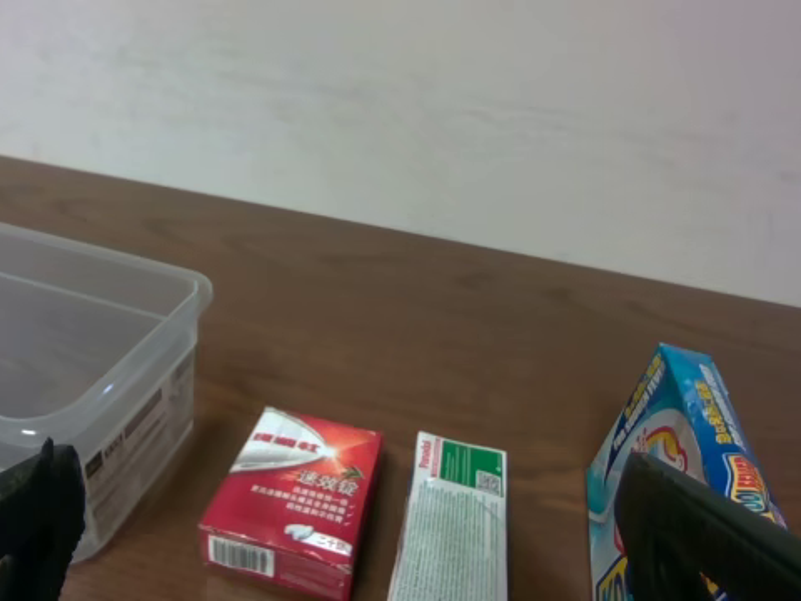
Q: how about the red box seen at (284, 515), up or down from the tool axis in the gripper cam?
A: Down.
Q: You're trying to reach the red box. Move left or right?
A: Left.
